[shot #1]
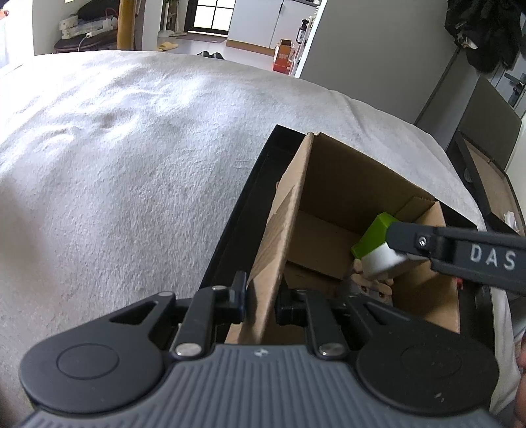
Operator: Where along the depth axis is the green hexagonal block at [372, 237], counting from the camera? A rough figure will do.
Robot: approx. 203mm
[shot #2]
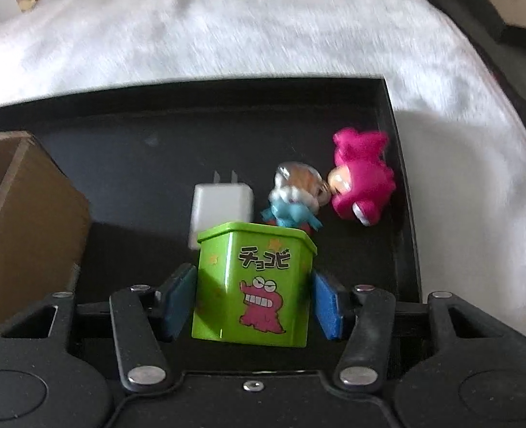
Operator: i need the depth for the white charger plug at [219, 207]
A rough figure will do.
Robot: approx. 216mm
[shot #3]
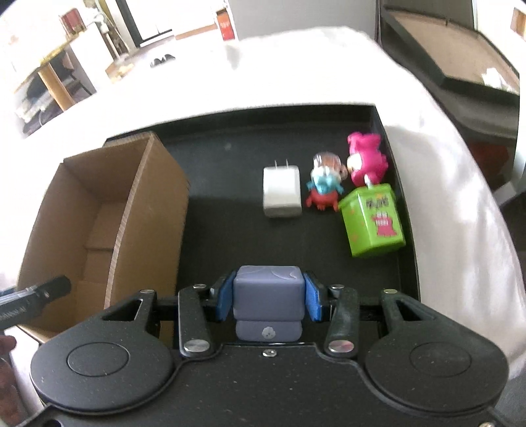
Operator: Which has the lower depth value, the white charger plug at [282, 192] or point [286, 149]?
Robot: the white charger plug at [282, 192]
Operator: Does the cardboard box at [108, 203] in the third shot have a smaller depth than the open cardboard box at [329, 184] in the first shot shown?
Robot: no
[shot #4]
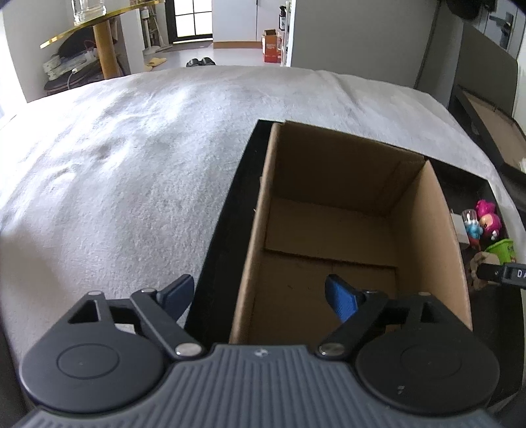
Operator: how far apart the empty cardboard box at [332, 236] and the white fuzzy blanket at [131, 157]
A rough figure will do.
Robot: approx. 287mm
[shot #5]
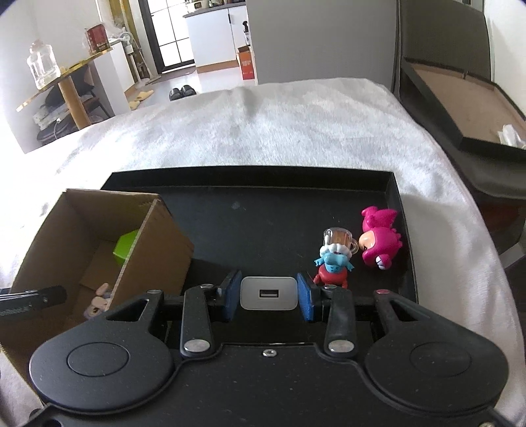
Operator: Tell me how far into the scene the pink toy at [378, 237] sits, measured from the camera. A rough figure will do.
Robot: approx. 201mm
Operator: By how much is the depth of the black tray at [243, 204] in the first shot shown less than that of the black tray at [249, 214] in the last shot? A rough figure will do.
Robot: 37mm
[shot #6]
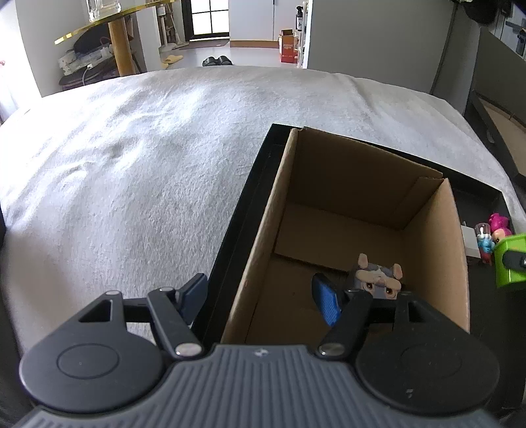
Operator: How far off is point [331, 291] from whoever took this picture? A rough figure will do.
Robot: approx. 107mm
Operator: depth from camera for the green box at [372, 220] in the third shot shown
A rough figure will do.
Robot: approx. 172mm
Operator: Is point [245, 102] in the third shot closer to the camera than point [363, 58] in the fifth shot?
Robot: yes
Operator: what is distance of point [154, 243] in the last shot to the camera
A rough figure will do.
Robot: approx. 231mm
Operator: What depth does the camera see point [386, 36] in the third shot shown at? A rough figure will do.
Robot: approx. 463mm
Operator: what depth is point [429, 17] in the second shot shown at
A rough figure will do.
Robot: approx. 324mm
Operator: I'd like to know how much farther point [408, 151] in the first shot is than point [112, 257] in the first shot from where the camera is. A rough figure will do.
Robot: approx. 288mm
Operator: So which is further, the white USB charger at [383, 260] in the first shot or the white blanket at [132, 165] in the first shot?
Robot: the white blanket
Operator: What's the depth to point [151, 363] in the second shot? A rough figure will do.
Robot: approx. 63mm
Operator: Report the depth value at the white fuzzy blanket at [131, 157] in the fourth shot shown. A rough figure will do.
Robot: approx. 311mm
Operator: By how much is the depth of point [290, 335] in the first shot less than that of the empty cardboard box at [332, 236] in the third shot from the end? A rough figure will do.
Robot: 58mm
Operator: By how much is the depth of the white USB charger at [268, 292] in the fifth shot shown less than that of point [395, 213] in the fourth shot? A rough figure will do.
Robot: 104mm
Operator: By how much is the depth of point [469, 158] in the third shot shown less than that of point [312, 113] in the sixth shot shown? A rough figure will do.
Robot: 184mm
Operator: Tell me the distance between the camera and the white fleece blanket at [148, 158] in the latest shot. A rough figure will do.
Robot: approx. 316mm
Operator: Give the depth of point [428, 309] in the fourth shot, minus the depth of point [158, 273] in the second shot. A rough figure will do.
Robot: -140mm
